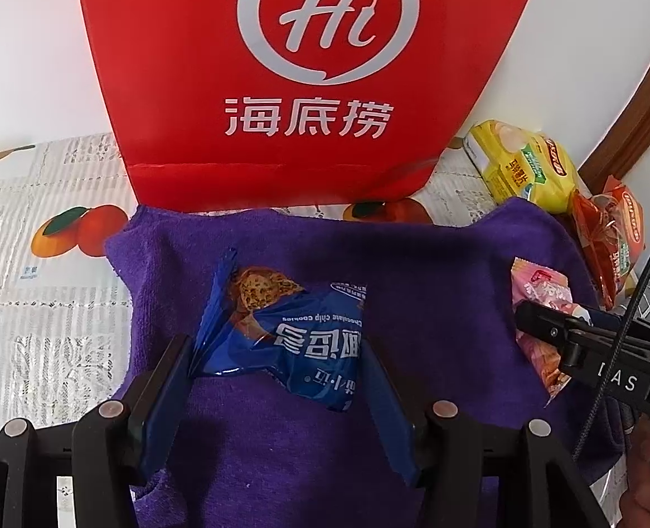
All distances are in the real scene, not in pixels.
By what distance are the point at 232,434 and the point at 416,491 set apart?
4.41 inches

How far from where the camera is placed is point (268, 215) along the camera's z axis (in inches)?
7.87

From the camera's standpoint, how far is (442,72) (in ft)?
0.539

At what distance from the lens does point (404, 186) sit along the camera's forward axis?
0.264 m

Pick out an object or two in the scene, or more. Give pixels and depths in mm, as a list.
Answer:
- red paper bag (309, 35): 132 mm
- pink packet (539, 297): 180 mm
- purple towel (421, 269): 234 mm
- blue chocolate-chip cookie packet (304, 342): 110 mm
- fruit-print tablecloth (3, 303): 157 mm

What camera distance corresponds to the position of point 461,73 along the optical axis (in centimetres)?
16.7

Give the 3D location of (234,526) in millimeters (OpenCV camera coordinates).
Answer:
(-40, 137, 135)

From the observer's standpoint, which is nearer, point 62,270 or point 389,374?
point 389,374

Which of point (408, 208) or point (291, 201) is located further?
point (408, 208)

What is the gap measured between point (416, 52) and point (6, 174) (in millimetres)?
349

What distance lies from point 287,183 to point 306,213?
1.39 inches

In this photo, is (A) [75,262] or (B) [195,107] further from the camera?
(A) [75,262]

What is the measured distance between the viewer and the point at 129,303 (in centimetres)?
18.7

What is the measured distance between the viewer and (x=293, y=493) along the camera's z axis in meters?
0.152

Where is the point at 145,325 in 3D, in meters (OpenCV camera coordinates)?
(-0.088, 0.031, 0.151)

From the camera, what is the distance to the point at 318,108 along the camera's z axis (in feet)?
0.570

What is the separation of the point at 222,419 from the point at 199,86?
173 mm

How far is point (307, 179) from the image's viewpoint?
22.6 centimetres
